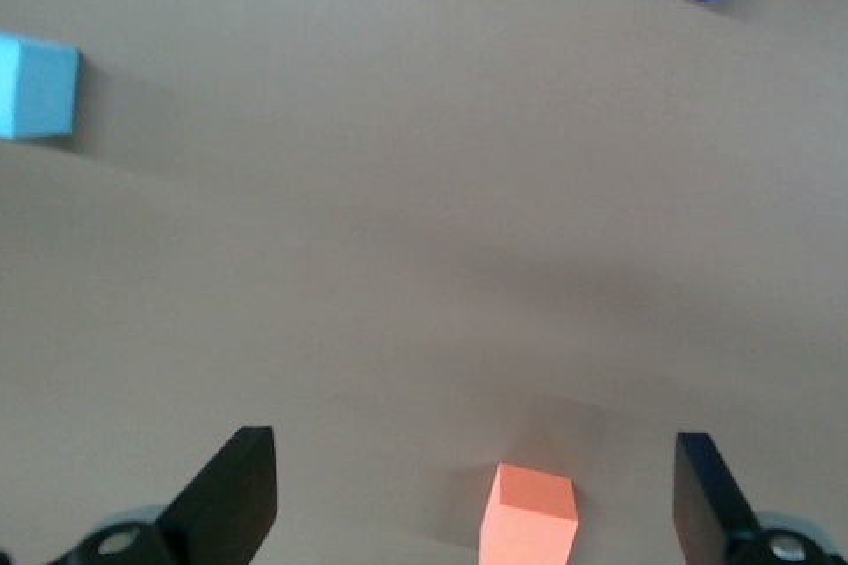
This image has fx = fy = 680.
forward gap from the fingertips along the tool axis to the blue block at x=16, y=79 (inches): 11
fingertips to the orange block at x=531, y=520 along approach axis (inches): 12
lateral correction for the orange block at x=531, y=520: right
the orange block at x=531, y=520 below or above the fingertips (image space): below
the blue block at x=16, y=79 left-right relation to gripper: left
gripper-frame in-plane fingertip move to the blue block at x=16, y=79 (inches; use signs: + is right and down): -12, -4
